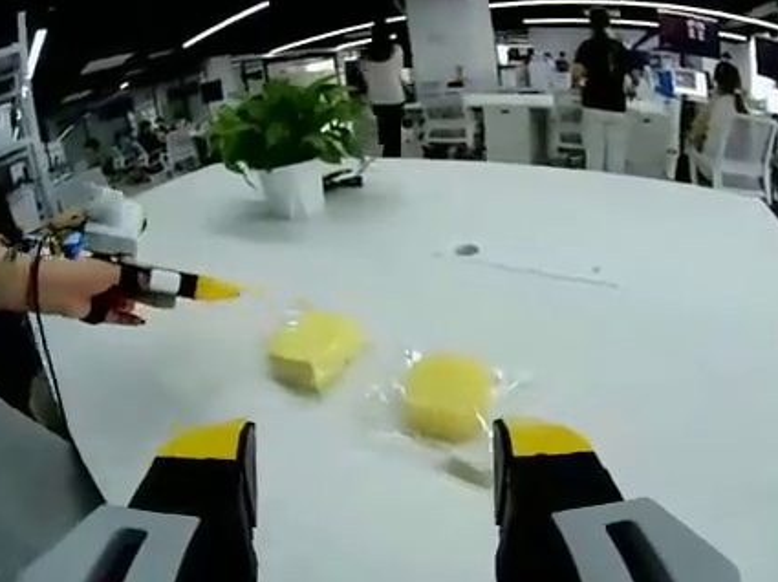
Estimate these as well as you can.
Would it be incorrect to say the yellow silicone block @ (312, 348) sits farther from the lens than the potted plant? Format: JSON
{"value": "yes"}

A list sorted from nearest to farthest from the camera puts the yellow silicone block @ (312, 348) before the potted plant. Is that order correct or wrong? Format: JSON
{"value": "correct"}

